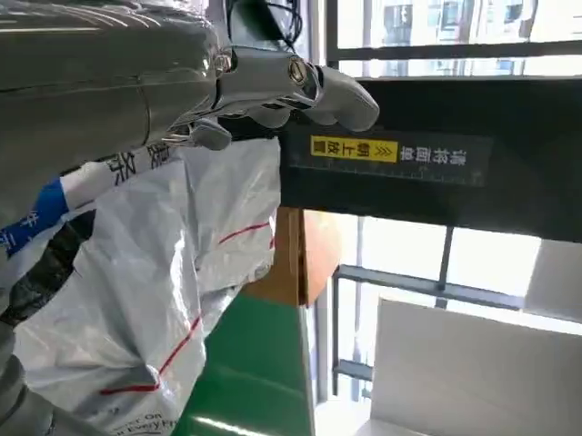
depth at the surface at (430, 325) (meters) = 2.28
distance from camera to the surface at (560, 347) (meters) = 2.08
the surface at (108, 339) camera distance (meters) = 0.25
more distant: the surface at (339, 381) or the surface at (443, 363) = surface at (339, 381)
camera range to the surface at (508, 288) (meters) = 2.31
the surface at (487, 381) depth estimate (meters) = 2.25
est. distance the surface at (108, 339) to the surface at (560, 347) (meters) = 2.48
